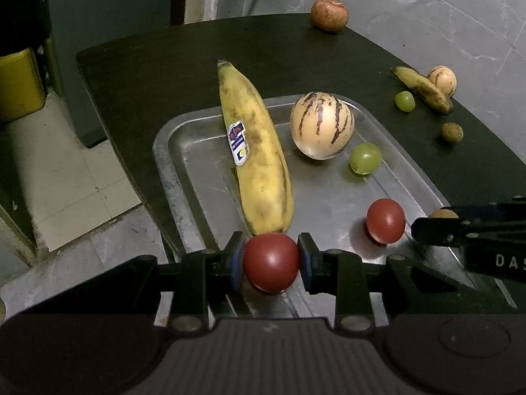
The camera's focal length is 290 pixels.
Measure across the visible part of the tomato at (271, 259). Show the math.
Real size ≈ 3.2 cm
Endpoints: (271, 232), (271, 294)
Size in the image = 294 - 232 = 62 px
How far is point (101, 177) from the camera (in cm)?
102.1
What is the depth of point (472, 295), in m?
0.06
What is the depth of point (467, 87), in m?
0.40
